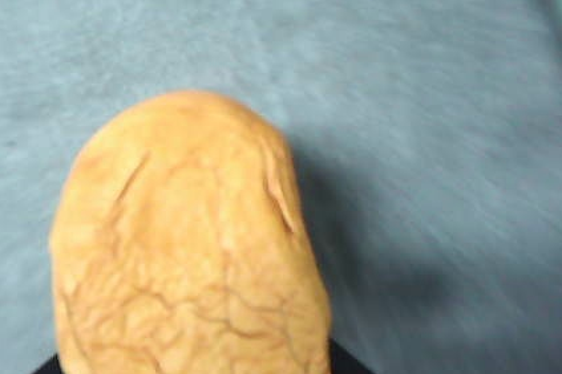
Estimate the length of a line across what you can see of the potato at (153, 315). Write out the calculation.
Actual span ≈ 4.5 cm
Edge pixels: (55, 323), (327, 302)
Apparent span = √((327 − 55)² + (323 − 302)²) = 273 px
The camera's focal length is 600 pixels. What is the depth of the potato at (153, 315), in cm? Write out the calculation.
Distance = focal length × actual span / apparent span = 600 × 4.5 / 273 = 9.9 cm
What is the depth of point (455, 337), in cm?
15.5
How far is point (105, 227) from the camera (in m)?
0.099
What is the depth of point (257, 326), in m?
0.093
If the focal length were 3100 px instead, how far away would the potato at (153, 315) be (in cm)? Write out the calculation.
Distance = focal length × actual span / apparent span = 3100 × 4.5 / 273 = 51.1 cm
